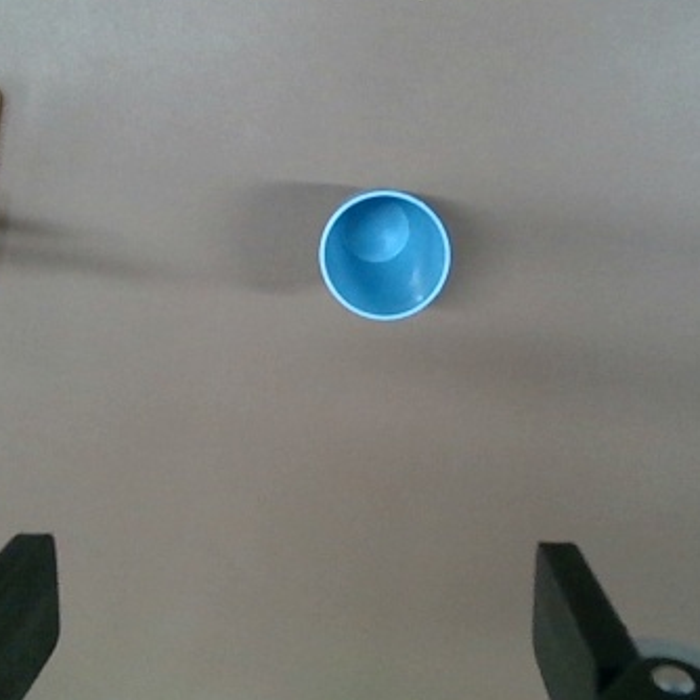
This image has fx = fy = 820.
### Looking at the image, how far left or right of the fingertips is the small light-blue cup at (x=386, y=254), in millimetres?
right: 38

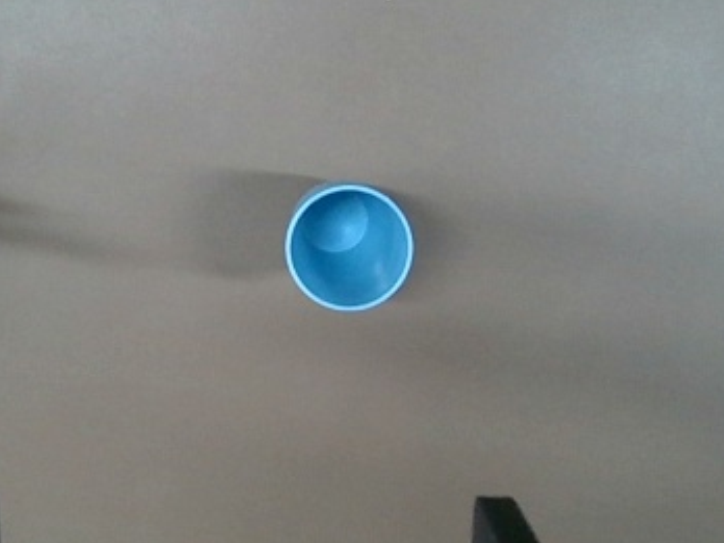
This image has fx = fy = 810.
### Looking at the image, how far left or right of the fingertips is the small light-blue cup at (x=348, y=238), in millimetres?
right: 55

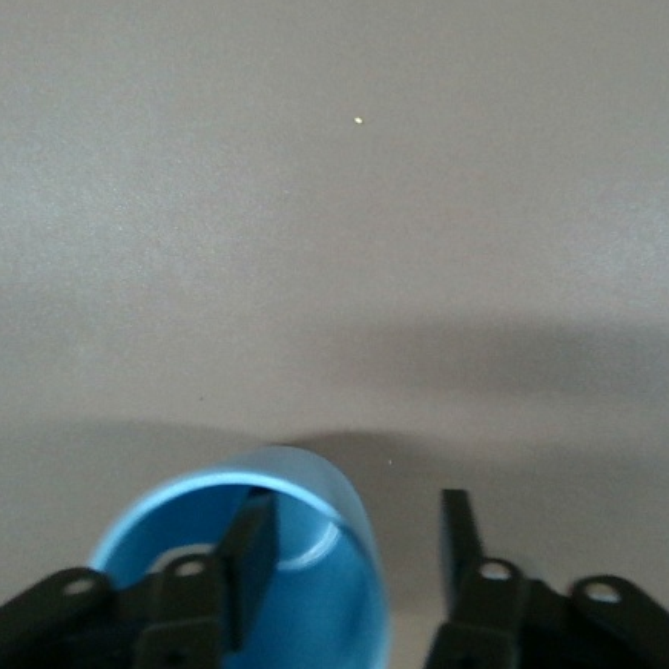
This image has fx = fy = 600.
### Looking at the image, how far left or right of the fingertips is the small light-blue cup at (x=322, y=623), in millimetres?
left: 15

